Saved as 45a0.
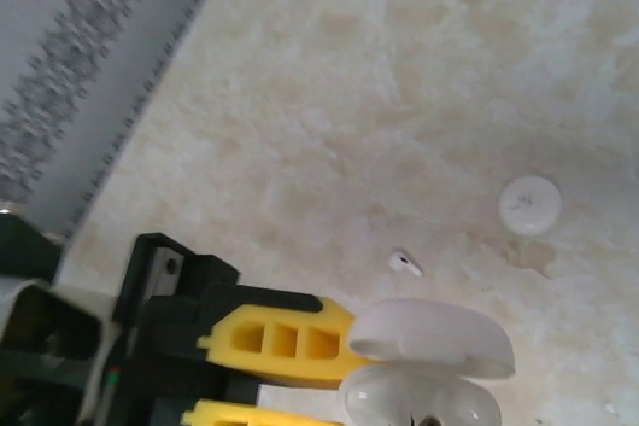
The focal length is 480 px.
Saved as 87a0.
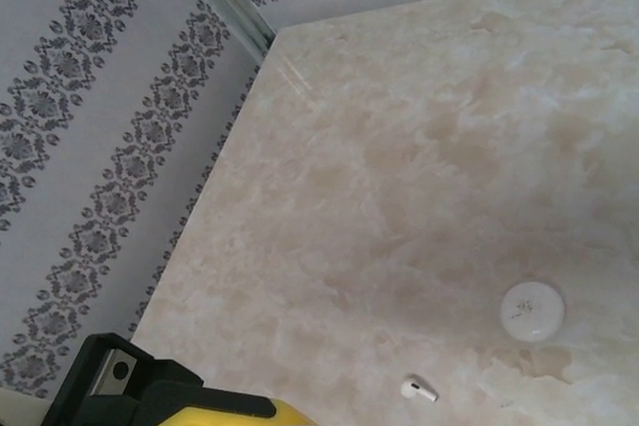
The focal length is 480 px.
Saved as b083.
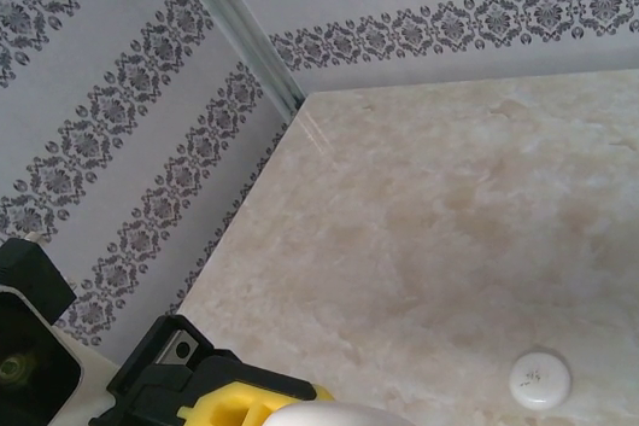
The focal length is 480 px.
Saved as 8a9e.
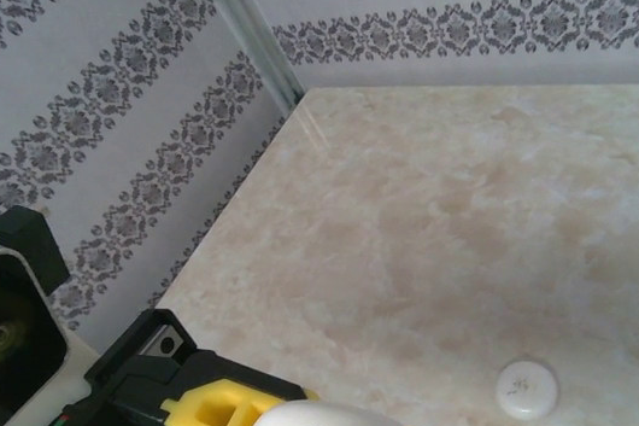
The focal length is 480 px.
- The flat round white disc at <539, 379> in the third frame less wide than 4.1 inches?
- Yes.
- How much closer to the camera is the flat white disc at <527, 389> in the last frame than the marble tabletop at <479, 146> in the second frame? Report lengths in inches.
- 3.7 inches.
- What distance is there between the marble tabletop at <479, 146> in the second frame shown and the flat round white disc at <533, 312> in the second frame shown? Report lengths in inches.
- About 7.7 inches.
